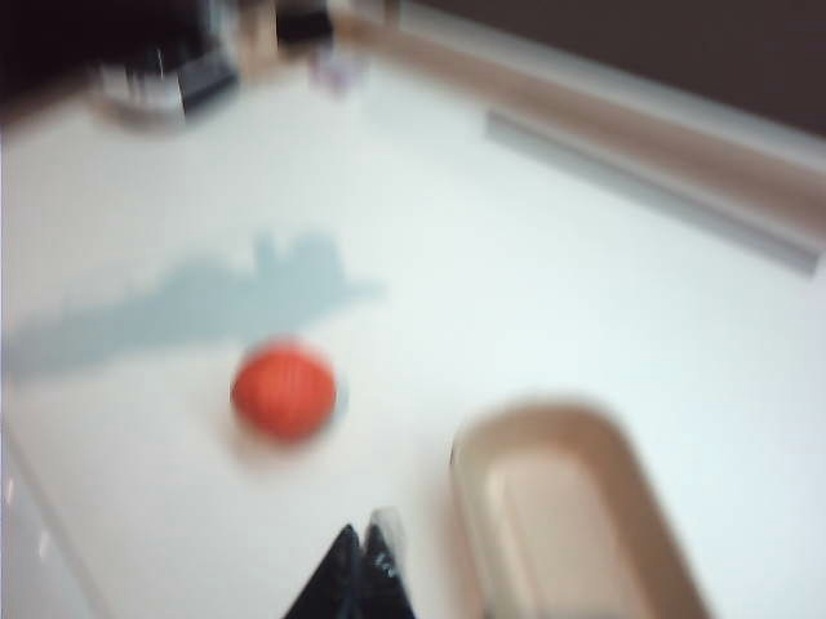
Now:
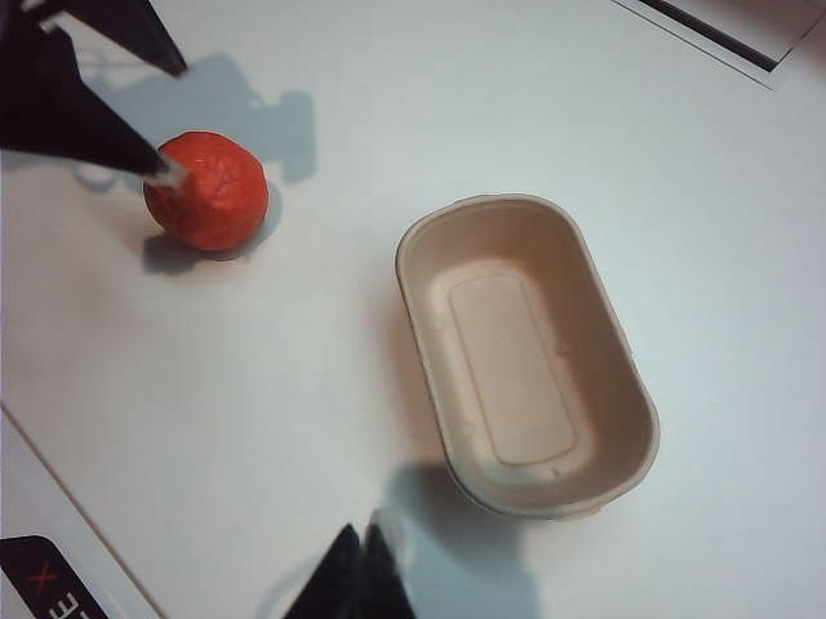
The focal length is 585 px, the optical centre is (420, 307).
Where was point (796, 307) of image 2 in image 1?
out of view
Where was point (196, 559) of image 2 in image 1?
out of view
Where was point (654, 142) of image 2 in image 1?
[700, 334]
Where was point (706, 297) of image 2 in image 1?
[770, 496]
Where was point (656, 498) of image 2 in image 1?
out of view
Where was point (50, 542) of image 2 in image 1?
out of view
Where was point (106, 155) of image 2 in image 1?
moved
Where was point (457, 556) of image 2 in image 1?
out of view
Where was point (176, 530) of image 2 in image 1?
out of view
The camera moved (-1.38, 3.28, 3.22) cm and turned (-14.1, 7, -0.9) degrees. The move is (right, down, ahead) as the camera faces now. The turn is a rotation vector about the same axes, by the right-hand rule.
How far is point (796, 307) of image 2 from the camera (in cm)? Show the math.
Match in image 1: out of view, so can't triangulate
Depth by eye ≈ 38.4 cm
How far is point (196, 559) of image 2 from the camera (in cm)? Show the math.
Match in image 1: out of view, so can't triangulate
Depth by eye ≈ 32.8 cm
